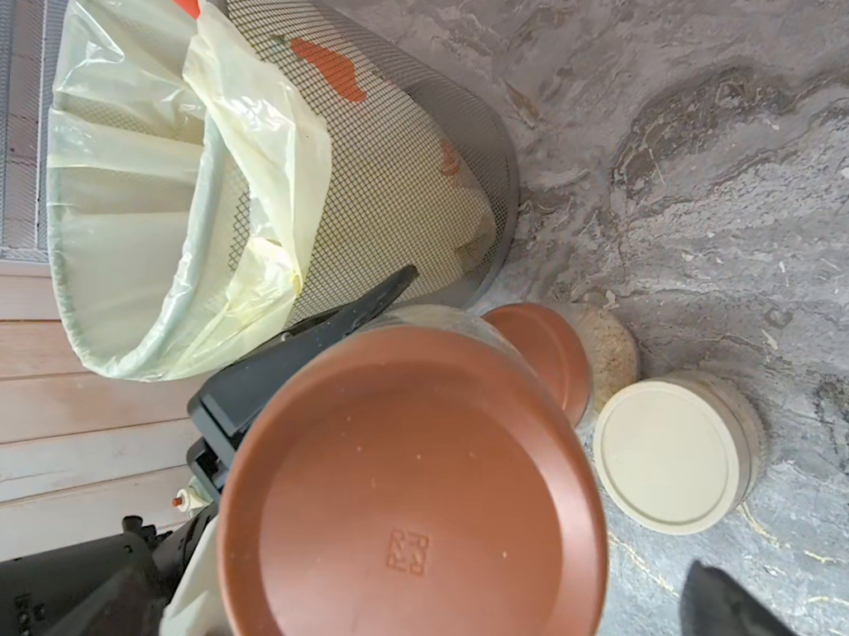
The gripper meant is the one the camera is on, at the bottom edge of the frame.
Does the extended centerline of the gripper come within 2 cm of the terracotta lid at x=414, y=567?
yes
